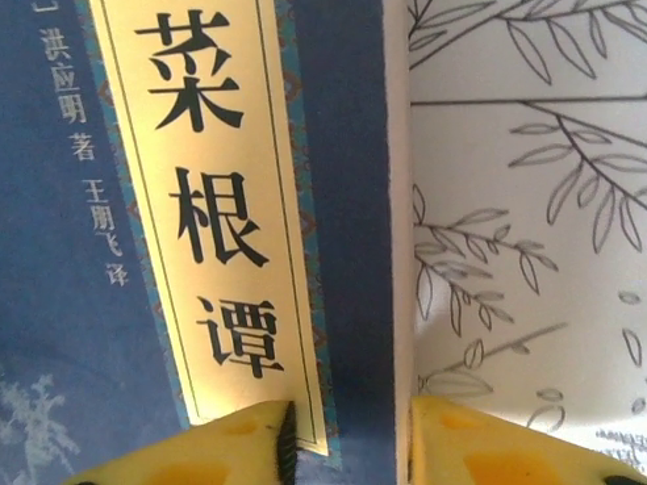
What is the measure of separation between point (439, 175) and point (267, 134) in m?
0.027

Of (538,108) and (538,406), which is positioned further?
(538,406)

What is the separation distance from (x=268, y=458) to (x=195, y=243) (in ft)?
0.111

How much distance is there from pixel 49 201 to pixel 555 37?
8.4cm

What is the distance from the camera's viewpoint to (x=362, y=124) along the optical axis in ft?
0.219

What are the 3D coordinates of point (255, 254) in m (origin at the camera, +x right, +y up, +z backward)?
(-0.010, -0.002, -0.079)

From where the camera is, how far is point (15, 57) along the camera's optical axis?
0.080 metres

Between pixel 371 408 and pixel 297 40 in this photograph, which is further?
pixel 371 408

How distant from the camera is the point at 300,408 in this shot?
89 mm

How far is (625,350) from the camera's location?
3.21 inches

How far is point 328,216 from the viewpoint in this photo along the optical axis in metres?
0.073

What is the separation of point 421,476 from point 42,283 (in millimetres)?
76

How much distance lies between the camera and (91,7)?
0.072m

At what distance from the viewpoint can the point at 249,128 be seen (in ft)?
0.234

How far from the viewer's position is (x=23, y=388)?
117mm

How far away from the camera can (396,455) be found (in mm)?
88

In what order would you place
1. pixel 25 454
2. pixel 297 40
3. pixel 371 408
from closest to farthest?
pixel 297 40, pixel 371 408, pixel 25 454

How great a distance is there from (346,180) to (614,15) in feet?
0.134

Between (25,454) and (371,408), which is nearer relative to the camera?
(371,408)

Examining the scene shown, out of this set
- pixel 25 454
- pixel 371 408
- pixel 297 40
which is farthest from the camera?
pixel 25 454

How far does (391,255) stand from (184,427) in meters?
0.057

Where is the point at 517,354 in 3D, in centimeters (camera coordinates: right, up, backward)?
(3.3, -1.9, -8.8)

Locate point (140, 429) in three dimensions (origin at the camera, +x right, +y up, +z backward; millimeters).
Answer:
(-38, -38, -107)
